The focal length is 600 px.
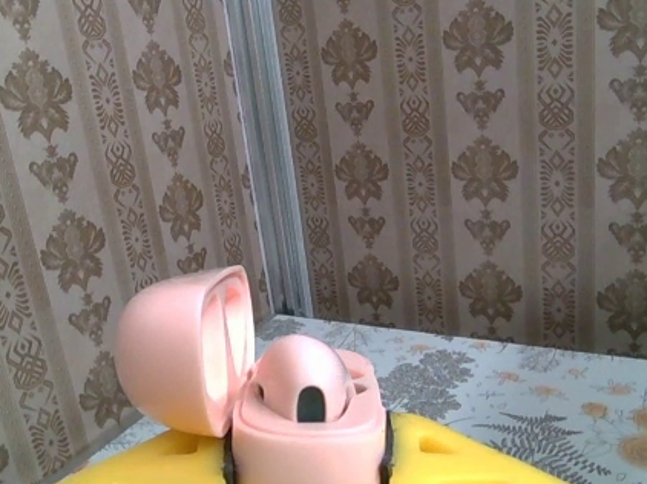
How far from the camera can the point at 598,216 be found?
1.928 ft

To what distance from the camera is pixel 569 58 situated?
55.6 cm

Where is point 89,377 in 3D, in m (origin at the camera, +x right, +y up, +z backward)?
(-0.212, -0.123, -0.533)

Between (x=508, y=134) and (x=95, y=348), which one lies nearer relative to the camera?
(x=95, y=348)

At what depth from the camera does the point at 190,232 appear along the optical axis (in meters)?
0.643

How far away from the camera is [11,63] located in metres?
0.454

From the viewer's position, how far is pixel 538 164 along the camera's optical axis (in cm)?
59.9

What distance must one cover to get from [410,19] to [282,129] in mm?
199

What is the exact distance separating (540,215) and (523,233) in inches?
1.03

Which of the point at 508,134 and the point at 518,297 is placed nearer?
the point at 508,134

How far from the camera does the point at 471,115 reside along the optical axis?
0.616 metres

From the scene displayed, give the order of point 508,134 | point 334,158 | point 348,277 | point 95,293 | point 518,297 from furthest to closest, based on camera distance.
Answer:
point 348,277
point 334,158
point 518,297
point 508,134
point 95,293

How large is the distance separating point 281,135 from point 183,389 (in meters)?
0.668

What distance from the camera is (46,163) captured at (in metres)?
0.486

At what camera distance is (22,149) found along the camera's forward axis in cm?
46.6

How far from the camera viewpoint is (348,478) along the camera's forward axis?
0.069 meters

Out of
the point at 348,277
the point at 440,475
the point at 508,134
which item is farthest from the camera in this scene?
the point at 348,277

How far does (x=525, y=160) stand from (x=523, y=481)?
57.6 centimetres

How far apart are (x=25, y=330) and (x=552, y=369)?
1.485 feet

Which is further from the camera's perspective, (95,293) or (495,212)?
(495,212)

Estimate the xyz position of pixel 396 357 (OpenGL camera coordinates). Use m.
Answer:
(0.071, -0.114, -0.596)

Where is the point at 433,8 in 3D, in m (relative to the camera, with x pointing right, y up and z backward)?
(0.110, 0.235, -0.600)

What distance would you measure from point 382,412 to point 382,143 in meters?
0.614
